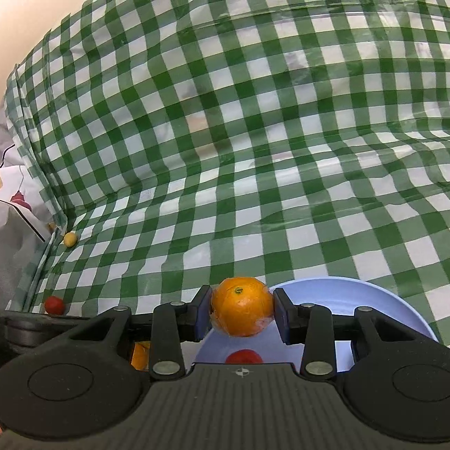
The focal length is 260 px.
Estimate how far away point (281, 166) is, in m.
0.375
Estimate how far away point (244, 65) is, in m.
0.345
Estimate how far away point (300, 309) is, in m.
0.100
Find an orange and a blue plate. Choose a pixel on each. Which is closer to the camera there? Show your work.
Orange: pixel (242, 303), depth ≈ 12.3 cm
Blue plate: pixel (340, 294), depth ≈ 20.2 cm
Depths: 12.3 < 20.2
Closer to the camera: orange
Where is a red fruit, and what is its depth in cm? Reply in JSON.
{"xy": [242, 357], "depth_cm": 18.0}
